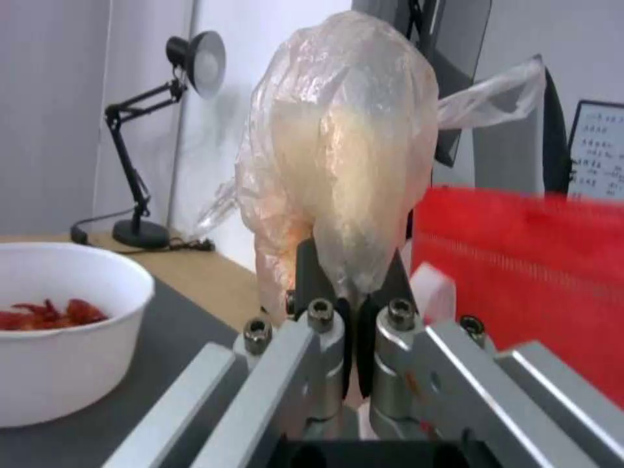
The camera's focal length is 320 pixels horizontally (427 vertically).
**Question:** Which is the more faraway one, the spot at pixel 181,332 or the spot at pixel 46,39?
**Answer:** The spot at pixel 46,39

**Question:** Is it the spot at pixel 151,338 or the spot at pixel 607,257 that's farther from the camera?
**Answer:** The spot at pixel 151,338

**Question:** From the camera's point of view, which is nearer: the spot at pixel 83,333 or the spot at pixel 587,315?
**Answer:** The spot at pixel 587,315

